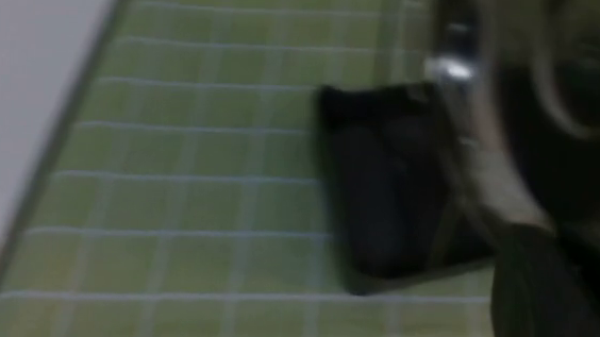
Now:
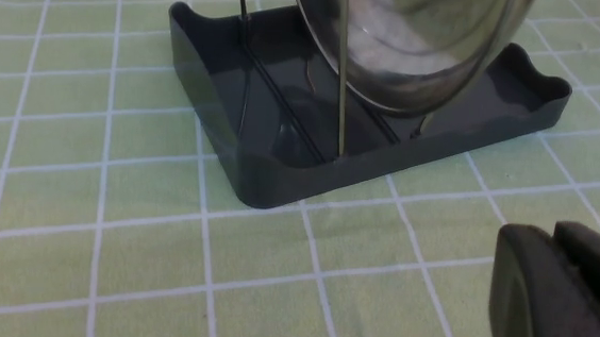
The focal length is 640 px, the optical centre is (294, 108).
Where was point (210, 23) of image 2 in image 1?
[345, 99]
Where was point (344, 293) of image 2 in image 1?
out of view
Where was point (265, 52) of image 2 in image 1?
[390, 125]
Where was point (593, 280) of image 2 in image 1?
on the gripper
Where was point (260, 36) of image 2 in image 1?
[387, 110]
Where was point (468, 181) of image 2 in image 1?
hidden
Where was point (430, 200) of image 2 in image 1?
hidden
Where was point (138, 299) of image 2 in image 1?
out of view
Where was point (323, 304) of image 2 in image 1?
out of view
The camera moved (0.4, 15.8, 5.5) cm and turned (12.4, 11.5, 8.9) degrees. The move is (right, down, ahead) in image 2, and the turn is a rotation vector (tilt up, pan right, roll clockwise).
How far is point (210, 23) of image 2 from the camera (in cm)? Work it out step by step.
Same point in image 1: (345, 99)
Lens distortion: small
Corrected for the turn = (345, 99) rotated by (-12.4, -11.5, -8.9) degrees = (225, 242)
Shift in y = 242 - 23 = 219 px
Pixels from centre = 242 - 108 = 134 px
Depth = (focal length × move down - pixels from centre × move ahead) / shift = (640 × 15.8 - 134 × 5.5) / 219 = (10112 - 737) / 219 = 9375 / 219 = 42.8 cm
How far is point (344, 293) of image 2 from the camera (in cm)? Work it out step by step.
Same point in image 1: out of view, so can't triangulate
Depth ≈ 29.5 cm
